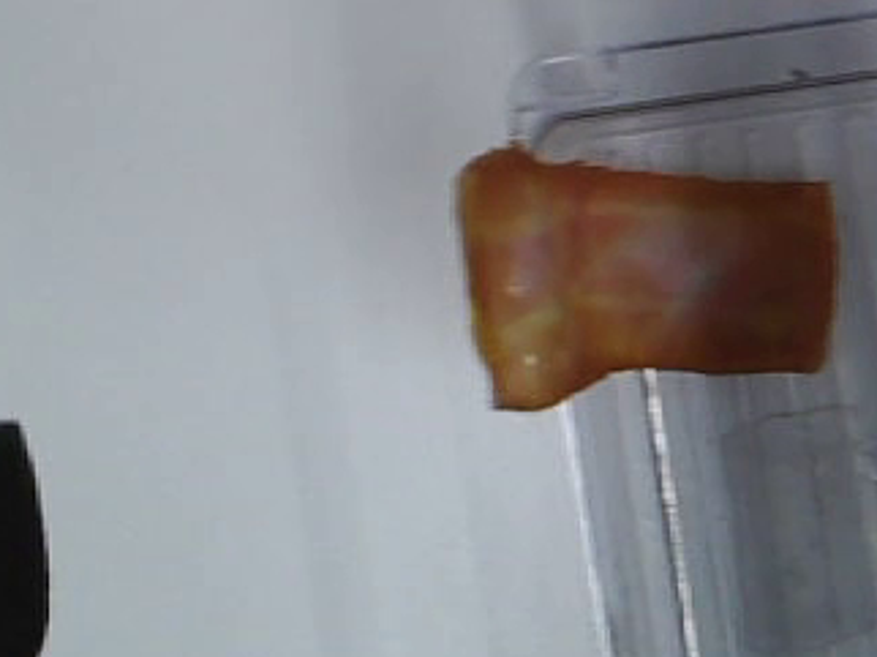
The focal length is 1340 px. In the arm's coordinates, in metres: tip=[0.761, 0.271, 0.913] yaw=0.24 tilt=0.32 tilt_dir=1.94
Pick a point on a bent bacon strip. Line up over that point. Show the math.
Bent bacon strip: at (603, 271)
Where the gripper would land: (586, 279)
Offset right in the picture ≈ 0.003 m
Offset up in the picture ≈ 0.000 m
Picture right, in the arm's axes = (cos(yaw), sin(yaw)) = (cos(0.24), sin(0.24)) = (0.971, 0.238)
Picture up, in the arm's axes = (-sin(yaw), cos(yaw)) = (-0.238, 0.971)
Move = offset right * picture right + offset up * picture up = 0.003 * (0.971, 0.238) + 0.000 * (-0.238, 0.971) = (0.003, 0.001) m
New position = tip + move = (0.761, 0.271) + (0.003, 0.001) = (0.764, 0.272) m
Distance to move = sqrt(0.003^2 + 0.001^2) = 0.003 m
Lined up before moving (within 0.02 m)? 0.003 < 0.02, so yes
